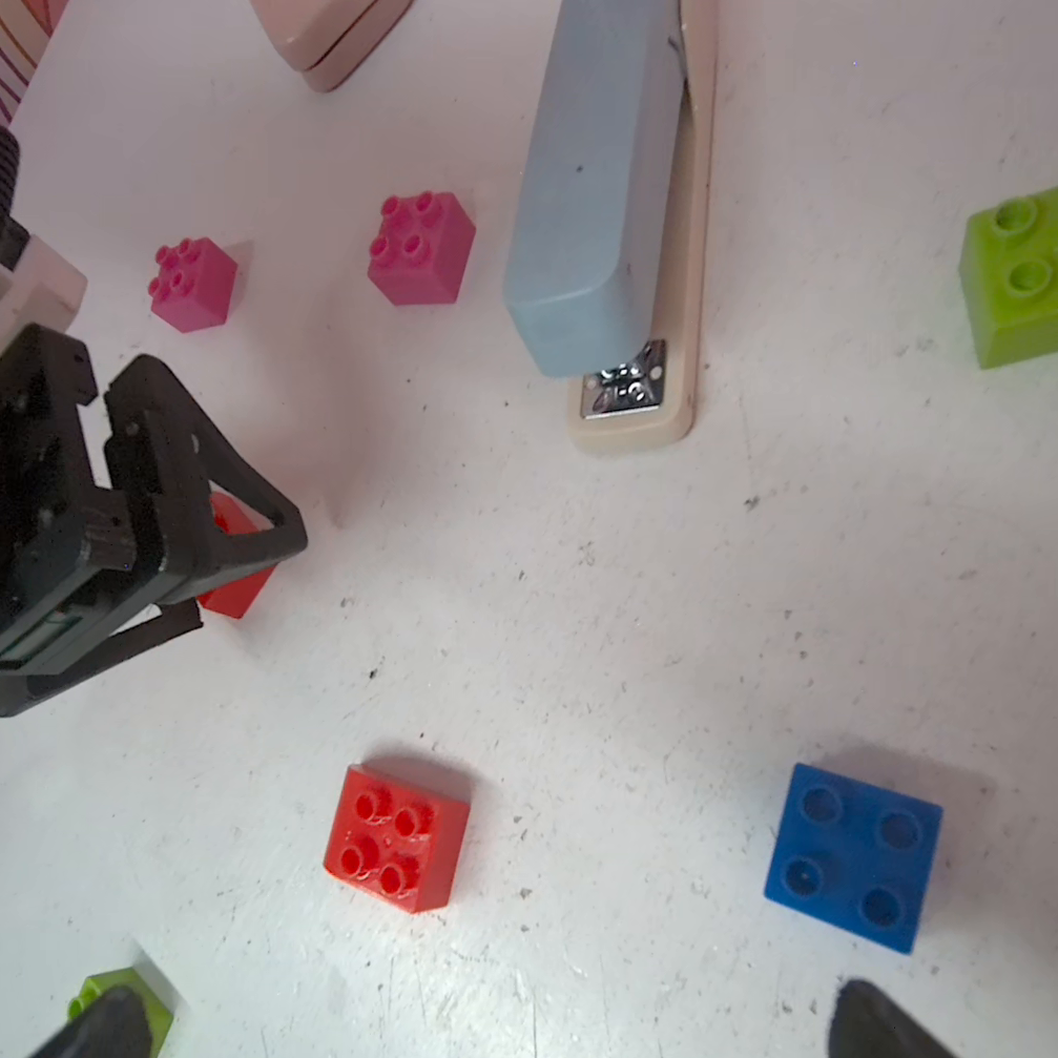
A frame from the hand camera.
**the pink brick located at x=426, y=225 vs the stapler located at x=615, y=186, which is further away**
pink brick

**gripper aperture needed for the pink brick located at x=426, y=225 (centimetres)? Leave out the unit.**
3.6

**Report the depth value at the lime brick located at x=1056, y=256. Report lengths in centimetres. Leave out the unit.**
17.2

